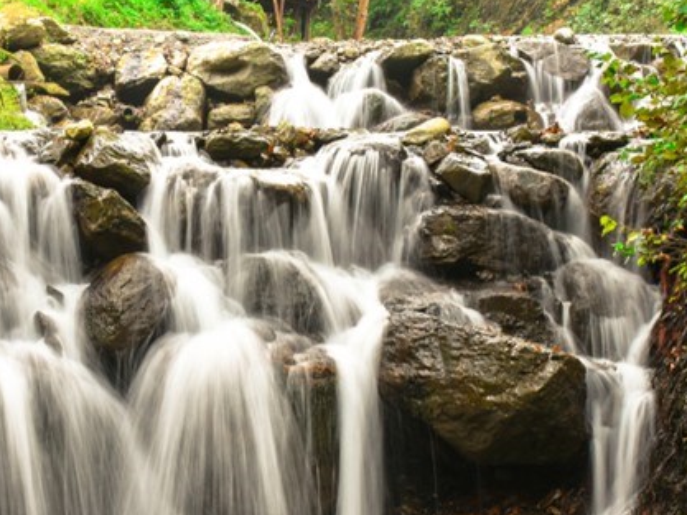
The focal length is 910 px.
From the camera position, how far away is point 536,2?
97.2 ft

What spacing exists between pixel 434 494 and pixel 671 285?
2638 millimetres

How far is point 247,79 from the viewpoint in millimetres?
16642

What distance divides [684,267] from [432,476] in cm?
252

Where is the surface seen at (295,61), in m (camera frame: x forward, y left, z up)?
(17.57, 0.94, 3.76)

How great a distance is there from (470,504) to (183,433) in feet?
7.62

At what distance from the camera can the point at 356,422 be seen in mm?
7203

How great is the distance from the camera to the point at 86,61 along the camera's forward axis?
16680 mm

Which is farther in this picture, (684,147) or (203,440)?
(203,440)

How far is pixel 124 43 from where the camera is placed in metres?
18.5

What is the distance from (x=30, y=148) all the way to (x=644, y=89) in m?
6.39

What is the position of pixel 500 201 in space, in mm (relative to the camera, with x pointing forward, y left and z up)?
(9638, -1618, 579)

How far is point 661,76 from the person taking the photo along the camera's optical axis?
593 centimetres

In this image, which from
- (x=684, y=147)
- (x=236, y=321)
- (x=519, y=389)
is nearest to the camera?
(x=684, y=147)

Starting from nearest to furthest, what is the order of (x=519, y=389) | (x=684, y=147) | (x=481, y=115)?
1. (x=684, y=147)
2. (x=519, y=389)
3. (x=481, y=115)

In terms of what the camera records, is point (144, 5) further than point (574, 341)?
Yes

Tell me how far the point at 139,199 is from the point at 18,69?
783 centimetres

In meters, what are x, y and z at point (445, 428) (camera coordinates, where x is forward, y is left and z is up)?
(6.78, -0.75, -1.28)

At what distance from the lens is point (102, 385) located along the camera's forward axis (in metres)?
7.44

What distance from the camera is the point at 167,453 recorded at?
7.16 metres

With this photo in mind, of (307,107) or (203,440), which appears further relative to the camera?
(307,107)

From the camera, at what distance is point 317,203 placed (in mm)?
9604

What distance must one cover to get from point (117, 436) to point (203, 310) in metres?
1.40
